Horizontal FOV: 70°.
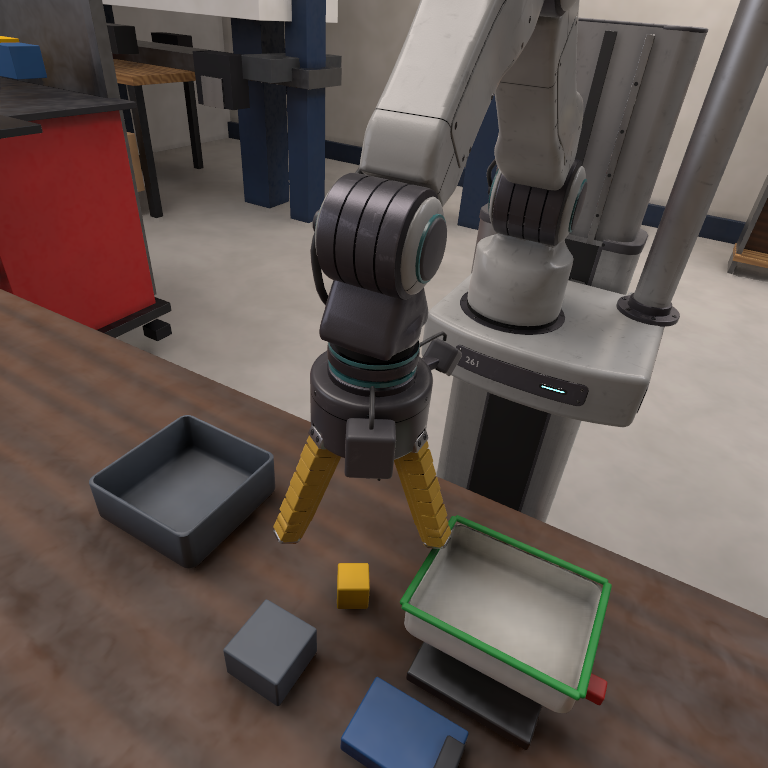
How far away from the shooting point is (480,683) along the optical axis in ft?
1.384

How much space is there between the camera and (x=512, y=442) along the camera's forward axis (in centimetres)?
113.1

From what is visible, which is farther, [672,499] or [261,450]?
[672,499]

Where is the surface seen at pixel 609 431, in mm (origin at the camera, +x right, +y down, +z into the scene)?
(875, 184, 2111)

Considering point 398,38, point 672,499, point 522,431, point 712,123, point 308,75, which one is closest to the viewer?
point 712,123

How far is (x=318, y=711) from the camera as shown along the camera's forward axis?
414 millimetres

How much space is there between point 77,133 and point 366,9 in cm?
384.6

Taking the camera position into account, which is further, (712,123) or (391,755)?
(712,123)

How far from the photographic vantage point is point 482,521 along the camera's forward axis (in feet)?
1.904

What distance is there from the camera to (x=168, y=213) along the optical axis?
12.485ft

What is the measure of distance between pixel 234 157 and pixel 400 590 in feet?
17.983

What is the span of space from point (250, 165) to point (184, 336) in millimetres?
2007

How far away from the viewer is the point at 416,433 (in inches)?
15.13

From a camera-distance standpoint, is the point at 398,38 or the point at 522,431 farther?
the point at 398,38

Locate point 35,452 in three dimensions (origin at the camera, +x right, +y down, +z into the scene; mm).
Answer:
(-396, 78, 619)

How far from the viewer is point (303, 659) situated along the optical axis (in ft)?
1.402

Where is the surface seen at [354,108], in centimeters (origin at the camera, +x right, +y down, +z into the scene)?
(-27.7, -258.8, 511.1)

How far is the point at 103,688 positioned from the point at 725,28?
4.779 metres

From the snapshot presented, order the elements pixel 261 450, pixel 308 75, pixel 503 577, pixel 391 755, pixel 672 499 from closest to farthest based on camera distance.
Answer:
pixel 391 755, pixel 503 577, pixel 261 450, pixel 672 499, pixel 308 75

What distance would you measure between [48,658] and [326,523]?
25.6cm

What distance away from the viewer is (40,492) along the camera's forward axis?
0.571 m

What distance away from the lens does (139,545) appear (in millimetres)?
526

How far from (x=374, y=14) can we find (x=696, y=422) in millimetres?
4310
